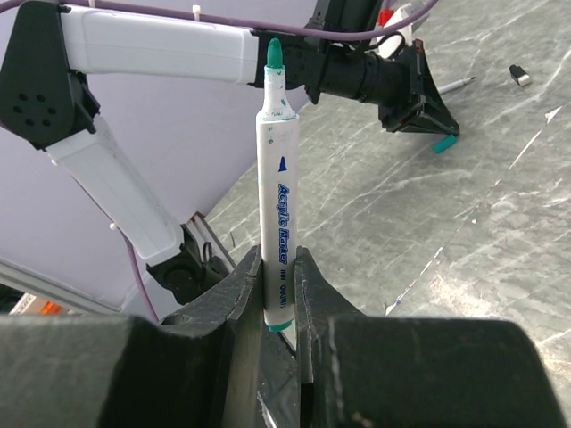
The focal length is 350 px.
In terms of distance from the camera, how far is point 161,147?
732 millimetres

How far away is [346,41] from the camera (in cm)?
39.5

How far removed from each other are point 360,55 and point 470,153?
18.8 cm

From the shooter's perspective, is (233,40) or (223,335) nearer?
(223,335)

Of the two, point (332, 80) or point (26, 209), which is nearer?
point (332, 80)

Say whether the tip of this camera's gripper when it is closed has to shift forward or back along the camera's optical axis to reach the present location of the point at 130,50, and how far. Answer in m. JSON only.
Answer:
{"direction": "forward", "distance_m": 0.183}

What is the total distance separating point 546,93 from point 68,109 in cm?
54.0

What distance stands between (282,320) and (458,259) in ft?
1.011

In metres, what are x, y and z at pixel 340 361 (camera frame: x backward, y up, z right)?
(-0.032, -0.014, 0.004)

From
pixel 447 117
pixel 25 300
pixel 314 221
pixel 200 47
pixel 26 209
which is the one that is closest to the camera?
pixel 200 47

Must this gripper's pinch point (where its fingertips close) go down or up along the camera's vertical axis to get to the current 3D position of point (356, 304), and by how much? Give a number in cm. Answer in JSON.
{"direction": "down", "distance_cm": 9.4}

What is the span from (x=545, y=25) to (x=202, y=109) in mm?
606

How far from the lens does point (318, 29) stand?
1.221 feet

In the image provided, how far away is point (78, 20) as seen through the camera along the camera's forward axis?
1.010 ft

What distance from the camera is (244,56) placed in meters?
0.361

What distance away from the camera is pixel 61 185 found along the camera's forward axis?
664 millimetres

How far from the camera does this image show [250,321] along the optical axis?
0.301 feet

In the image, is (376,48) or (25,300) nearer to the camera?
(376,48)

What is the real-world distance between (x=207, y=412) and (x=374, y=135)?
57.5cm

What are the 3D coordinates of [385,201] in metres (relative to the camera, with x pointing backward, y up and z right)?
(-0.491, 0.016, 0.131)

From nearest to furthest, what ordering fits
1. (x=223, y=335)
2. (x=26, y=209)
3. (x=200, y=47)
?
(x=223, y=335) → (x=200, y=47) → (x=26, y=209)

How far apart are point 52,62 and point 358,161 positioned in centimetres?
42.1

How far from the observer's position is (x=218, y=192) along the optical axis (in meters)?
0.825

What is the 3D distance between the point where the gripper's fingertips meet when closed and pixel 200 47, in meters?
0.283

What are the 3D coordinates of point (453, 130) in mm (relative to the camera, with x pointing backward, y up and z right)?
(-465, 109, 215)

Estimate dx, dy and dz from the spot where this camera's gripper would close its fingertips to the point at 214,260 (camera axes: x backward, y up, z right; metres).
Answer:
(-0.496, -0.071, -0.138)

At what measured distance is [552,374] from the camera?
10.97 inches
